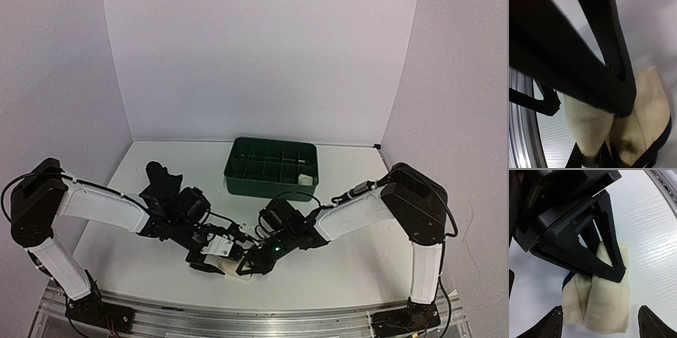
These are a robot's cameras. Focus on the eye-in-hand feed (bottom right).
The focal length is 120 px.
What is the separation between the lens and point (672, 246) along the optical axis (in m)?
0.118

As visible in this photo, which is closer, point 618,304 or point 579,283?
point 618,304

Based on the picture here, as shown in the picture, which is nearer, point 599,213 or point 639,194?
point 599,213

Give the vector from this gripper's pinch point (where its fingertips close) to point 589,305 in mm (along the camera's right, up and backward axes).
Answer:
(-10, 3, -11)

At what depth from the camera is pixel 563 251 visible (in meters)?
0.065

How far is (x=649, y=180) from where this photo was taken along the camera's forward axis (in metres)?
0.140

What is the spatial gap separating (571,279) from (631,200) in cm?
12.8

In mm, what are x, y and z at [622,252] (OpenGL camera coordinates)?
(30, 1, -121)

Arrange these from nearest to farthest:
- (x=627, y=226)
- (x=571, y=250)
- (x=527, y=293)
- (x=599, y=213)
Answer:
(x=571, y=250)
(x=599, y=213)
(x=627, y=226)
(x=527, y=293)

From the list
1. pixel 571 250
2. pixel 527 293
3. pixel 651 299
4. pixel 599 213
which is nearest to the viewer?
pixel 571 250

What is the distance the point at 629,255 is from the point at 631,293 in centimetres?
4.4

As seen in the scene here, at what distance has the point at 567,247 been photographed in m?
0.065

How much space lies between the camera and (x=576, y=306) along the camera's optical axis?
0.400 feet

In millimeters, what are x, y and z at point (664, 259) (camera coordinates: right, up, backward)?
(82, -6, -119)

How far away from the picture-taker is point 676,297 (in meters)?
0.107

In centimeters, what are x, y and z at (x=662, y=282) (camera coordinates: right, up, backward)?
(7.8, -3.3, -11.6)

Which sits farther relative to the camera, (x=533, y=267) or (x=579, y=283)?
(x=533, y=267)

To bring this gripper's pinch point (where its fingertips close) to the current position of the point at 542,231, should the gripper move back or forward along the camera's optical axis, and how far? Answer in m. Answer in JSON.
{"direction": "back", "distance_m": 0.037}

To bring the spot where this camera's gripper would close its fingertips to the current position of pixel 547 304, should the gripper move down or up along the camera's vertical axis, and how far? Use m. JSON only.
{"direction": "down", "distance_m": 0.024}

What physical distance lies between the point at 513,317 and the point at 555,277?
5.72 inches

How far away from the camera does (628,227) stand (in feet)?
0.458

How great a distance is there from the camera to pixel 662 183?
0.437ft

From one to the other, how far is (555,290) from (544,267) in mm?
39

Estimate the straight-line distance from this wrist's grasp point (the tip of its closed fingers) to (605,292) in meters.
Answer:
0.019

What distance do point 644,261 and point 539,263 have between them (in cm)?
14.9

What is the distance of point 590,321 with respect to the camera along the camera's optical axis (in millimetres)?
100

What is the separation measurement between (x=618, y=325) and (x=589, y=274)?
55 mm
